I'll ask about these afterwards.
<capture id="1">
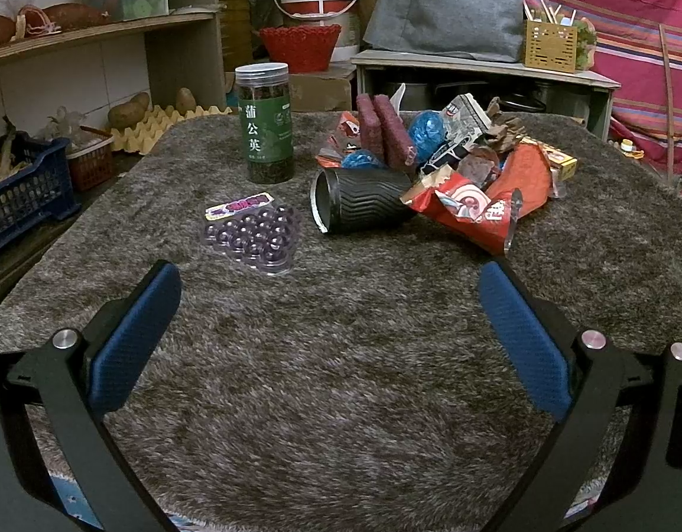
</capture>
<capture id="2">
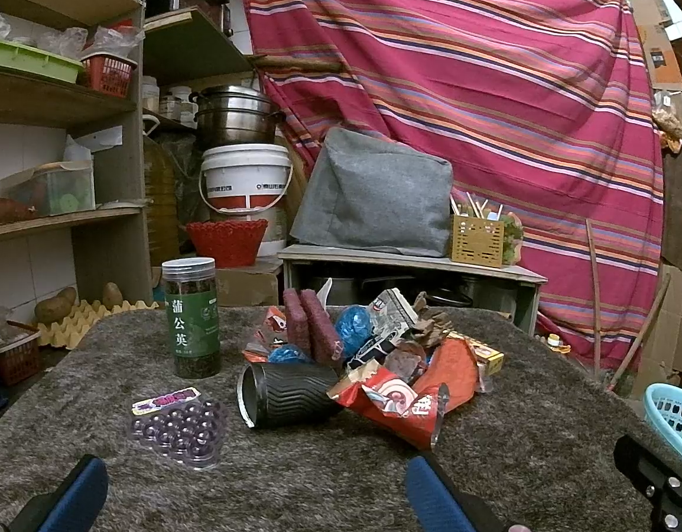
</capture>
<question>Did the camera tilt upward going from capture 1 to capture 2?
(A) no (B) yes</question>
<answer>B</answer>
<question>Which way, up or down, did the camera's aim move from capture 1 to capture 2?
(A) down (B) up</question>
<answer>B</answer>
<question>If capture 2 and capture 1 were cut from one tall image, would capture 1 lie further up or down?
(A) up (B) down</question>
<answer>B</answer>
